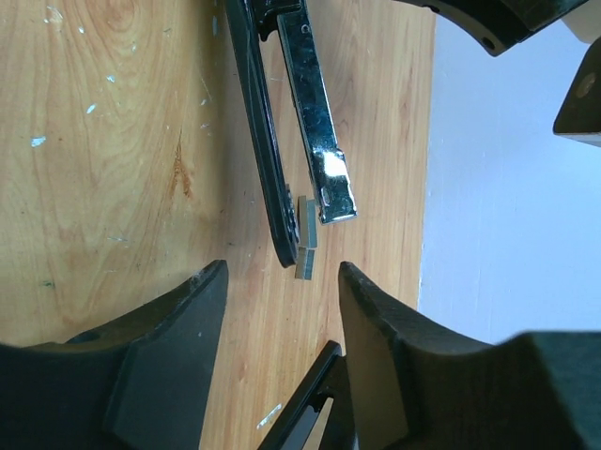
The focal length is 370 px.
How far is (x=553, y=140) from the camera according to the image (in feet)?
1.706

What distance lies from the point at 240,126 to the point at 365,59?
208 millimetres

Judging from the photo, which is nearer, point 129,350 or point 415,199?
point 129,350

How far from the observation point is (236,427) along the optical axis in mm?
197

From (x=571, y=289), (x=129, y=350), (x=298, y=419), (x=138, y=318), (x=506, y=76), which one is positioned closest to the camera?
(x=129, y=350)

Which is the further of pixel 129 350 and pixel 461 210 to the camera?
pixel 461 210

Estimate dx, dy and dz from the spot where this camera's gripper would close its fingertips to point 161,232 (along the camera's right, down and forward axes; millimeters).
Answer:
(-50, -16, 0)

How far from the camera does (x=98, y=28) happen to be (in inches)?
4.86

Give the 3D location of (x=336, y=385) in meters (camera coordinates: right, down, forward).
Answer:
(0.028, 0.116, 0.259)

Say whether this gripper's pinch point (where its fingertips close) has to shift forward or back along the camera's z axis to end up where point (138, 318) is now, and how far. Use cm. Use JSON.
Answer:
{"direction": "back", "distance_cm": 6.2}

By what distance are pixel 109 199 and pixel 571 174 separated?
0.588 m

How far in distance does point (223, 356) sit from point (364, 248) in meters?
0.210

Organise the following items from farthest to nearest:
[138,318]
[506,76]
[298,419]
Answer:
1. [506,76]
2. [298,419]
3. [138,318]

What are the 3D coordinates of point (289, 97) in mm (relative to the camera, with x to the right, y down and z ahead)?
(-5, -79, 231)

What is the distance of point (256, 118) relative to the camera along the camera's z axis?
147mm

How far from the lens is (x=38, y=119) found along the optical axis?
10.9cm

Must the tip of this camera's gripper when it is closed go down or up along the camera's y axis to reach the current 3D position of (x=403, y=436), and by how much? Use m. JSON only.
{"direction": "down", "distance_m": 0.022}

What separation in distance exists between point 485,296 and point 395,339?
0.539m

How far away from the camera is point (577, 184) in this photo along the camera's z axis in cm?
49.9

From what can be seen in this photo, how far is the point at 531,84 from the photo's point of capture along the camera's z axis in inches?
21.39

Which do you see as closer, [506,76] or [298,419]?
[298,419]

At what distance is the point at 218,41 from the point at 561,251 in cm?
53.2

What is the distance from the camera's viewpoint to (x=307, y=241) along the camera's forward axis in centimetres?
24.4

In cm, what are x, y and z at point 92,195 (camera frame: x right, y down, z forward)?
(-7.0, -0.9, 12.4)

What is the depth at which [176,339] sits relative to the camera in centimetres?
8.9

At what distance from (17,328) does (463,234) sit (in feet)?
1.869

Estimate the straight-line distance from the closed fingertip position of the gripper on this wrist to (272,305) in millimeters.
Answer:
82
